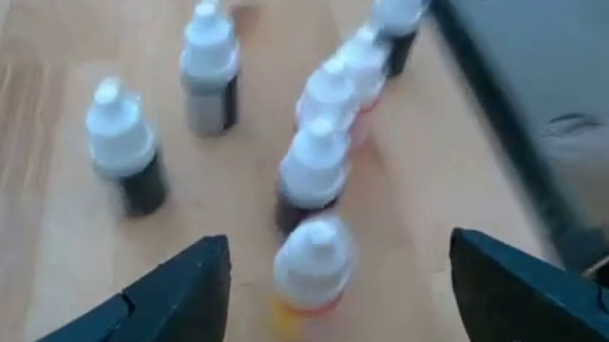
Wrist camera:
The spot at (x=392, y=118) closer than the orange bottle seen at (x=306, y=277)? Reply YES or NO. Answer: NO.
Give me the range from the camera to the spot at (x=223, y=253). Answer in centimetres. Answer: About 10 centimetres from the camera.
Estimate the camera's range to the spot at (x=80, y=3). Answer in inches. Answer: Roughly 8 inches.
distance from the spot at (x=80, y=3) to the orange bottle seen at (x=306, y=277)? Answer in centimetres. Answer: About 17 centimetres, straight-line.
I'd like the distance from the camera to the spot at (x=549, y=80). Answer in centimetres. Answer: 142 centimetres or so.
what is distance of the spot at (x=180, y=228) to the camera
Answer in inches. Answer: The spot at (x=180, y=228) sits about 6 inches away.
